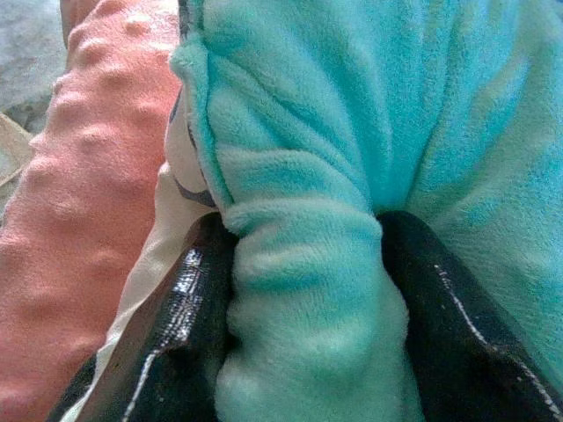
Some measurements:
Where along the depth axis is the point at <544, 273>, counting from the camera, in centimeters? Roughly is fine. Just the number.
8
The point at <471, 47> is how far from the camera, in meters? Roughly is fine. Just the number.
0.09
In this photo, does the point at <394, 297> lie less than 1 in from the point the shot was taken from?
no
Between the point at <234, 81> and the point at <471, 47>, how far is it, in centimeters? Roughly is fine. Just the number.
6
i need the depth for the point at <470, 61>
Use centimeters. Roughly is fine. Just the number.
9
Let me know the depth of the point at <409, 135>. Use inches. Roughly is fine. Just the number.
4
